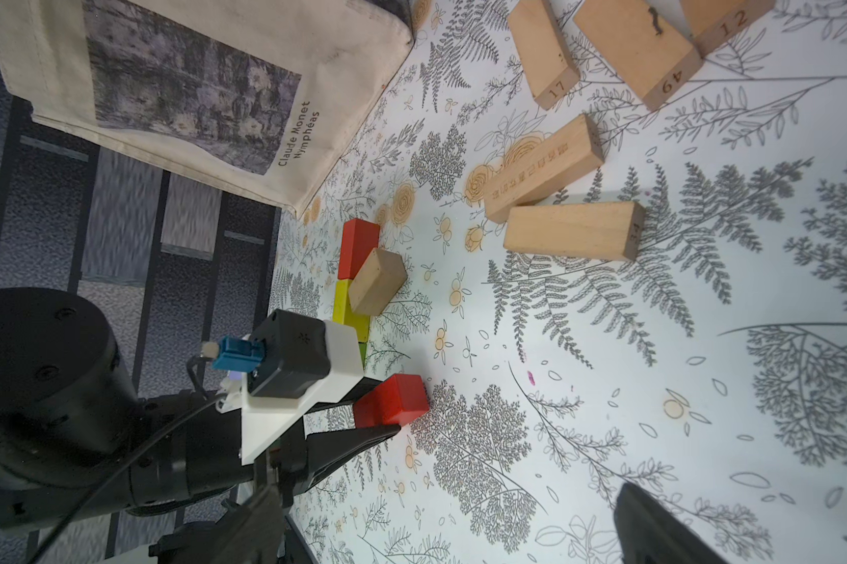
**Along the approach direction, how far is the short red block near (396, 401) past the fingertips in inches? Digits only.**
5.5

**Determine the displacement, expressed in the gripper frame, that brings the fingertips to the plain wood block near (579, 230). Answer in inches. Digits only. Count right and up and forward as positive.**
(2.7, 1.6, 4.5)

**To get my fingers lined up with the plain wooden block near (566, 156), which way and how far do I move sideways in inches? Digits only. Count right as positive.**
2.6

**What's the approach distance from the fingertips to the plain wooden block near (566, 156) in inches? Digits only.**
5.6

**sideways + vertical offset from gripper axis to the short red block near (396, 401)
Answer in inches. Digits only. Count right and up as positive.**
(-1.5, -3.4)

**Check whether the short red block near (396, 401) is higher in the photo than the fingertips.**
yes

